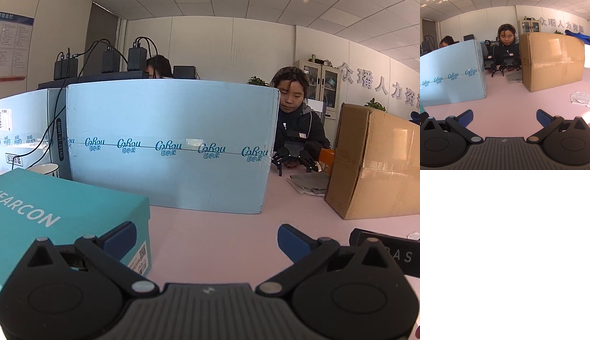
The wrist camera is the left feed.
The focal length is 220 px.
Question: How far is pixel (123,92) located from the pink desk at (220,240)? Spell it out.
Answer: thirty-four centimetres

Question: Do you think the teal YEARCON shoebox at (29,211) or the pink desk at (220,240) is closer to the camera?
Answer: the teal YEARCON shoebox

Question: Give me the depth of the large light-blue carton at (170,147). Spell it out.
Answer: forty-two centimetres

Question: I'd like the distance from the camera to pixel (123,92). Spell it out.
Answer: thirty-nine centimetres

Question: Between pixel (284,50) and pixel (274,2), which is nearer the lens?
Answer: pixel (274,2)

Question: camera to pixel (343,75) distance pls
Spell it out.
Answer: three hundred twenty-two centimetres

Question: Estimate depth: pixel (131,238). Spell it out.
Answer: twelve centimetres

